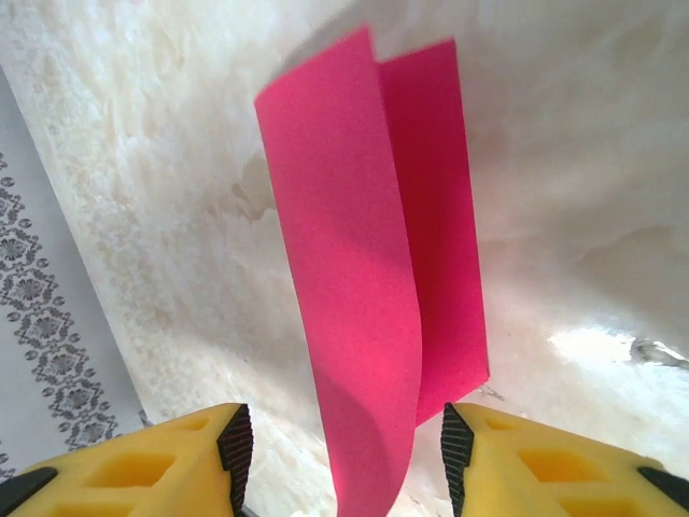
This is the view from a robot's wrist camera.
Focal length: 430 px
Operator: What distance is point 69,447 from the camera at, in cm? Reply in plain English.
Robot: About 62.1 cm.
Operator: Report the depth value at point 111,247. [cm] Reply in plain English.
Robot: It's 44.0 cm away.
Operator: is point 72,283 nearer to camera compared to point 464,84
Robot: No.
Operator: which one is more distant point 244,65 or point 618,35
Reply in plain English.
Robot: That's point 244,65.
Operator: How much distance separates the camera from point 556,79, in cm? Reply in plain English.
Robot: Maybe 9.3 cm.
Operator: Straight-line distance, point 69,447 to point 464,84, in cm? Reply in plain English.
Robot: approx 74.6 cm
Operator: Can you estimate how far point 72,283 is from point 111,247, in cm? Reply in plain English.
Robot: roughly 24.9 cm
